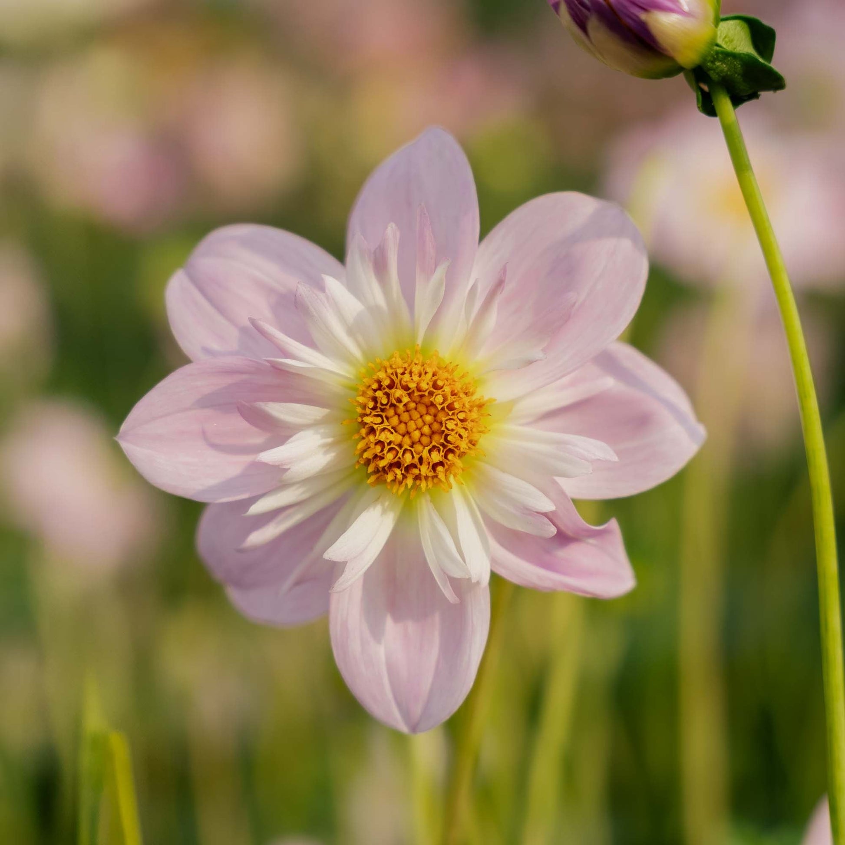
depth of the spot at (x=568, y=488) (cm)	21
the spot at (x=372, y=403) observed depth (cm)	22
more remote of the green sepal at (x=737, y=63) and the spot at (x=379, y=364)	spot at (x=379, y=364)
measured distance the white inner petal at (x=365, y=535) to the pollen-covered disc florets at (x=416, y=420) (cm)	2
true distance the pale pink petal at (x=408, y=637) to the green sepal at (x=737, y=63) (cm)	10
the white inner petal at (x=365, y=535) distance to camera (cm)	21
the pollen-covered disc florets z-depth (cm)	22
